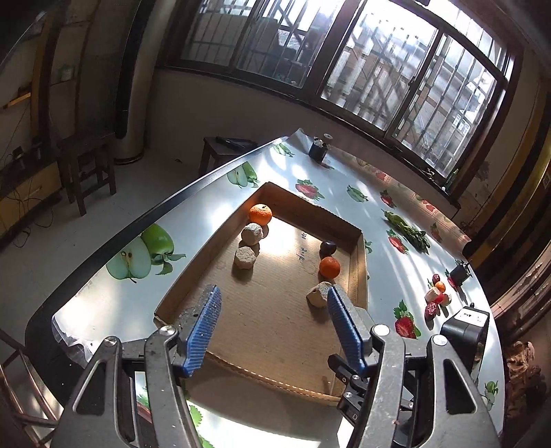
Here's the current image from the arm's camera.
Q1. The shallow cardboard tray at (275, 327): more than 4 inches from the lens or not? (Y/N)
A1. Y.

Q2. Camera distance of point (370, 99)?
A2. 45.0 inches.

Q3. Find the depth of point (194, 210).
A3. 11.3 inches.

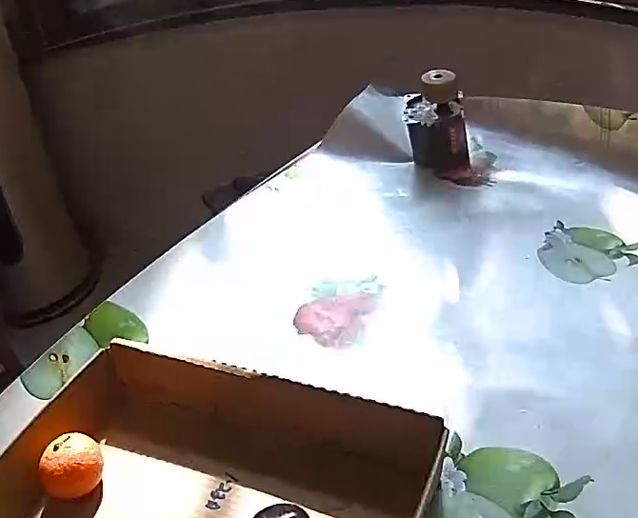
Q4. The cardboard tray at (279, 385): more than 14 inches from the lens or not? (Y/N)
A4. N.

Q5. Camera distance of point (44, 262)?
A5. 72.2 inches.

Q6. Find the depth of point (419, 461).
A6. 10.0 inches.

